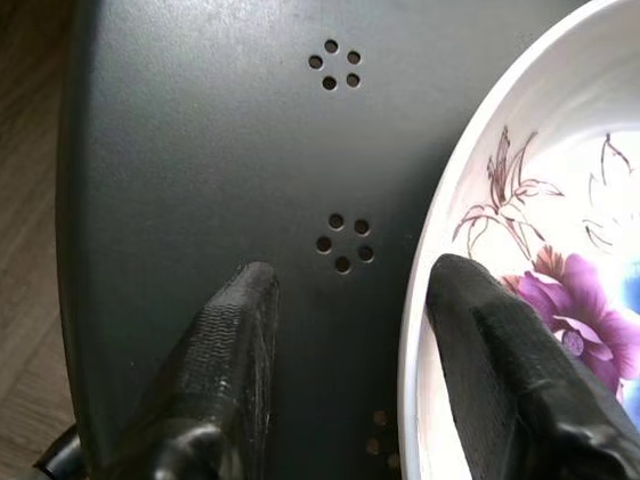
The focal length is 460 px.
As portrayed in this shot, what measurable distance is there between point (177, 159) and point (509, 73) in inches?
3.42

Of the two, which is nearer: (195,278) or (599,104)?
(195,278)

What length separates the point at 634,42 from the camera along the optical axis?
0.128m

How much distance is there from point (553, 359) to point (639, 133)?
0.391ft

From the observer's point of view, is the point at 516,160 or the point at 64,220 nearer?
the point at 64,220

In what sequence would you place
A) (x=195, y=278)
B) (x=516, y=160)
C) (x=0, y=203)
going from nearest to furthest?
(x=195, y=278)
(x=516, y=160)
(x=0, y=203)

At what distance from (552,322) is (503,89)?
63mm

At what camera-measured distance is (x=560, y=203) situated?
0.450 feet

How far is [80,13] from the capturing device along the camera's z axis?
0.121 metres

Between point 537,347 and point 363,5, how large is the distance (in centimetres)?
11.5

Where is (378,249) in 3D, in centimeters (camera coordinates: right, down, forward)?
(1.5, 0.2, 12.2)

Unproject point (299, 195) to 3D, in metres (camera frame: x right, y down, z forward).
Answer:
(-0.006, -0.012, 0.121)

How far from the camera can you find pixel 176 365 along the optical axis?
2.55 inches

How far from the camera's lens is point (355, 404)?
11.1 cm

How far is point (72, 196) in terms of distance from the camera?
0.365 ft

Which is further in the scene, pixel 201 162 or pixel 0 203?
pixel 0 203

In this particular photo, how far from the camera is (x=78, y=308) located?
0.106 meters

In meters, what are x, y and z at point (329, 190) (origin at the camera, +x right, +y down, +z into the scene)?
(0.002, -0.013, 0.123)

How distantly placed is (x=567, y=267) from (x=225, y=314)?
3.96 inches

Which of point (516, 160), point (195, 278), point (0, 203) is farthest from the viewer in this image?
point (0, 203)

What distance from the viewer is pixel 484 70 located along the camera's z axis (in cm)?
14.0

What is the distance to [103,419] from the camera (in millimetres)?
102

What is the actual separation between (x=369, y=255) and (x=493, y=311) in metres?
0.052
